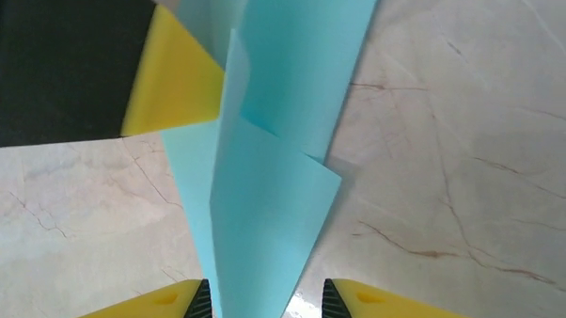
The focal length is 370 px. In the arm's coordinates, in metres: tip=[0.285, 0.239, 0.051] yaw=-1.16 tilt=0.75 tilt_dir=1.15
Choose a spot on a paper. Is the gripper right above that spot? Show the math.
Paper: at (265, 214)
Going straight down, the gripper lands at: (329, 266)
Offset right in the picture ≈ -0.025 m
Offset up in the picture ≈ 0.017 m
Picture right, in the arm's axes = (cos(yaw), sin(yaw)) = (cos(-1.16), sin(-1.16)) = (0.399, -0.917)
Picture up, in the arm's axes = (-sin(yaw), cos(yaw)) = (0.917, 0.399)
Move = offset right × picture right + offset up × picture up = -0.025 × (0.399, -0.917) + 0.017 × (0.917, 0.399) = (0.006, 0.030) m
New position = tip + move = (0.285, 0.239) + (0.006, 0.030) = (0.291, 0.269) m
Length of the move = √(0.006² + 0.030²) = 0.031 m
Lined up (within 0.02 m)? 0.031 ≥ 0.02, so no
